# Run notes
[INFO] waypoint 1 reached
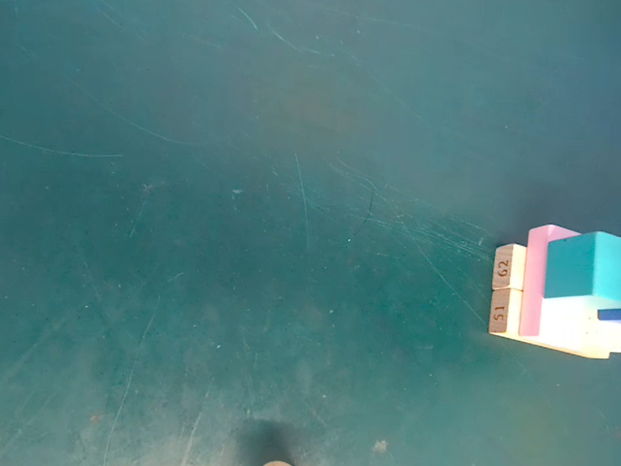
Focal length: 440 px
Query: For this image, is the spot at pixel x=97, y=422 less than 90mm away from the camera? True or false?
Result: false
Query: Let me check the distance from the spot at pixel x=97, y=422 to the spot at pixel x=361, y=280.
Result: roughly 150mm
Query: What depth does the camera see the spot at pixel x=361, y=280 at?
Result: roughly 250mm
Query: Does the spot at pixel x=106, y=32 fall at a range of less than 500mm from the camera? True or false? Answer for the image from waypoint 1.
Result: true
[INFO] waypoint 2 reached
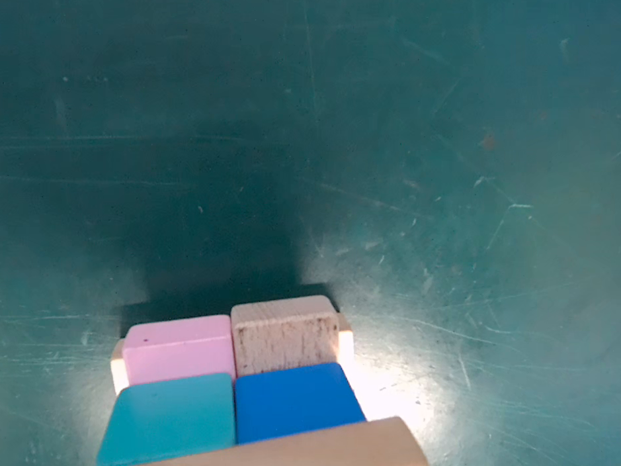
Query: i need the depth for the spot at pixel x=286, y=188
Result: roughly 142mm
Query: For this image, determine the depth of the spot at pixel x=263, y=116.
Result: roughly 137mm
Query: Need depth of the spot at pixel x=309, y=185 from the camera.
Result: roughly 144mm
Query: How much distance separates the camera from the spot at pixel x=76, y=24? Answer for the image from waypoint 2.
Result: roughly 122mm
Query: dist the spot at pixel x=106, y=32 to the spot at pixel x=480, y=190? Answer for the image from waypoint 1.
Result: roughly 229mm
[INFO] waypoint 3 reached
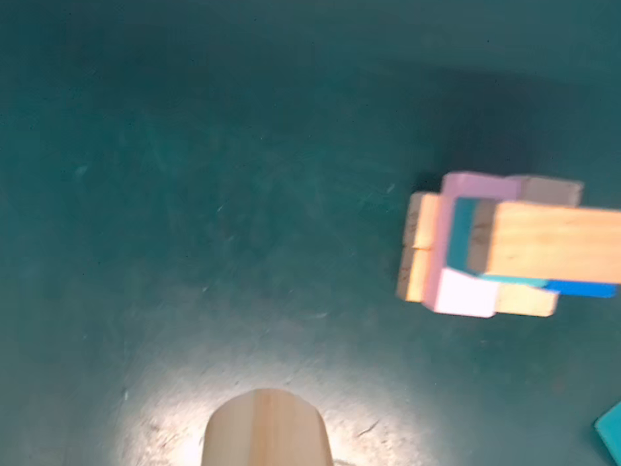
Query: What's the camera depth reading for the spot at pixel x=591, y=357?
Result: roughly 268mm
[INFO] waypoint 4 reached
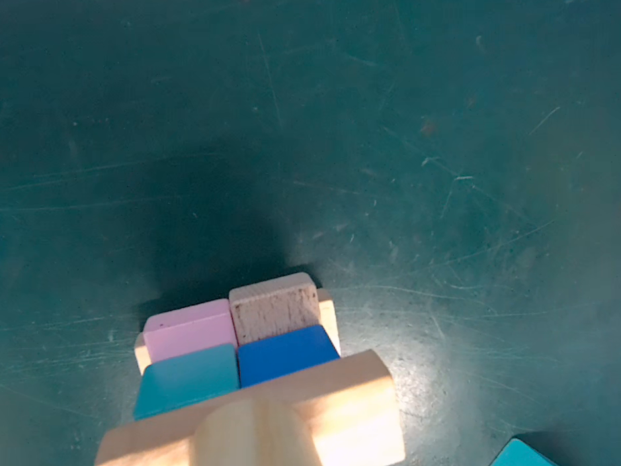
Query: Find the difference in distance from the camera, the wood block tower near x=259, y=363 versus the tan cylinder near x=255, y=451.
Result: roughly 46mm
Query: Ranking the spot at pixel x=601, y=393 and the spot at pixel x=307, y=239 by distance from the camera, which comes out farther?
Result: the spot at pixel x=601, y=393
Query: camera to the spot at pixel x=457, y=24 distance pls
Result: roughly 173mm
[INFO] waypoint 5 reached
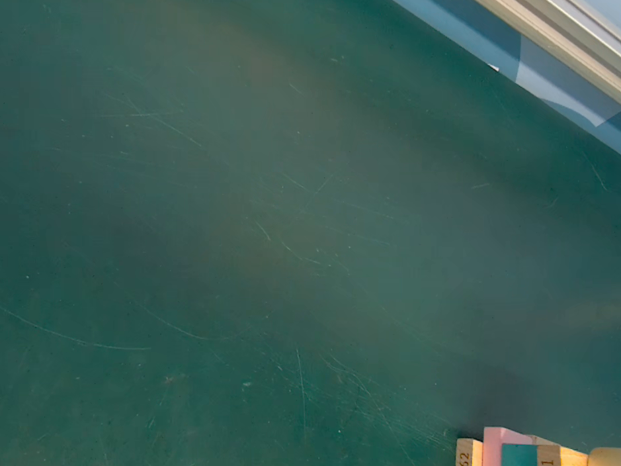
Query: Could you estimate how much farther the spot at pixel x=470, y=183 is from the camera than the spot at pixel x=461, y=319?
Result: roughly 56mm
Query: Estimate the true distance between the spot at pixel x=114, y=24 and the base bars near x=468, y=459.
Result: roughly 352mm
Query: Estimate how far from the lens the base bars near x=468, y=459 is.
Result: roughly 300mm
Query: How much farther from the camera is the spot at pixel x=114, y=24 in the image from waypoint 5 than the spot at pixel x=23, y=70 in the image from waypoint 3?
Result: 86mm
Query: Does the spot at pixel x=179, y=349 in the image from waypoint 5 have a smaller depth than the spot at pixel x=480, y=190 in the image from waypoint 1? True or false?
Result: true
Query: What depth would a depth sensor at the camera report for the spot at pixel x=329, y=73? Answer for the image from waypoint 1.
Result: roughly 264mm
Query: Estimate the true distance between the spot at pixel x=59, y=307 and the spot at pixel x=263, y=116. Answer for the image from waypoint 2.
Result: roughly 87mm
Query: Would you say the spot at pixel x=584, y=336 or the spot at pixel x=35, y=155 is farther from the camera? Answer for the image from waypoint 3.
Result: the spot at pixel x=584, y=336
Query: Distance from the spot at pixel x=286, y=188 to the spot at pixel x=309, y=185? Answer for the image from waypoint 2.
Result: roughly 8mm
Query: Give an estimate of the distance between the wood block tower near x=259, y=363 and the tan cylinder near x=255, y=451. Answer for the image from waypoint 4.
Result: roughly 47mm
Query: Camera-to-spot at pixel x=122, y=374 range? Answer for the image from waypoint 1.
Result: roughly 199mm
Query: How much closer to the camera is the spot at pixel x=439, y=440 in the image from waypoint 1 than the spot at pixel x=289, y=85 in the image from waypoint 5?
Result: 86mm
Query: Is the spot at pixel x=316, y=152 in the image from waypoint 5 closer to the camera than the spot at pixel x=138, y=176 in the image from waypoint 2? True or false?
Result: false
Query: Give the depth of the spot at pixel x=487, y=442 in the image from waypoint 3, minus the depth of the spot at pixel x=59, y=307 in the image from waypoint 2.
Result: 126mm
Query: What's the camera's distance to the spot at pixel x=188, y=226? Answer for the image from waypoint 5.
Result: roughly 262mm
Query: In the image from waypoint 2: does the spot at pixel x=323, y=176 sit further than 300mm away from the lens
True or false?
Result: false
